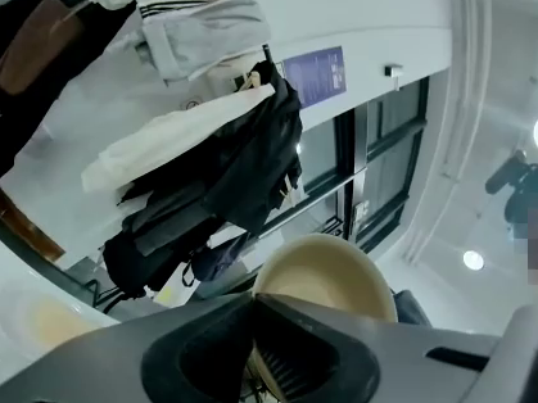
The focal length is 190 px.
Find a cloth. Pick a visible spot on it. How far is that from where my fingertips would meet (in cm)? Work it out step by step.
Where the fingertips would meet: pixel (261, 291), depth ~ 11.0 cm
Cloth: pixel (172, 134), depth ~ 48.5 cm
Forward = object depth - fingertip depth = 48.5 - 11.0 = 37.5 cm
Right of the fingertips ~ -21.1 cm
Down from the fingertips ~ -23.5 cm
Straight-line distance = sqrt(forward**2 + right**2 + down**2) = sqrt(37.5**2 + (-21.1)**2 + (-23.5)**2) = 49.0 cm
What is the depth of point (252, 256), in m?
2.114
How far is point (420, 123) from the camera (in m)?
2.347
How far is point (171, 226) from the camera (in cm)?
69.1
